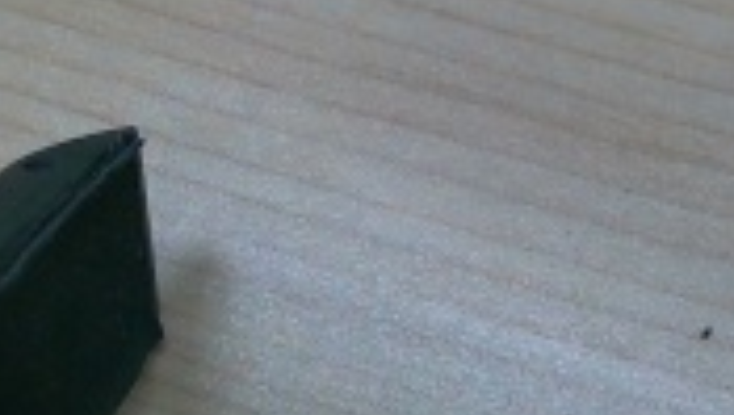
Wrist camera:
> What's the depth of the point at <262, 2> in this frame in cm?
approximately 11.8 cm
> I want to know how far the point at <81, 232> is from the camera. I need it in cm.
approximately 7.6 cm
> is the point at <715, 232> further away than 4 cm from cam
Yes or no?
yes
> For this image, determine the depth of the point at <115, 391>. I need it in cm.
approximately 8.9 cm
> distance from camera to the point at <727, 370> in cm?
approximately 9.4 cm
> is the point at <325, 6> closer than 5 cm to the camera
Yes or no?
no
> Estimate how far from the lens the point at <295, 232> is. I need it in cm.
approximately 10.6 cm
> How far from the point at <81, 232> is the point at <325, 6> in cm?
approximately 5.2 cm
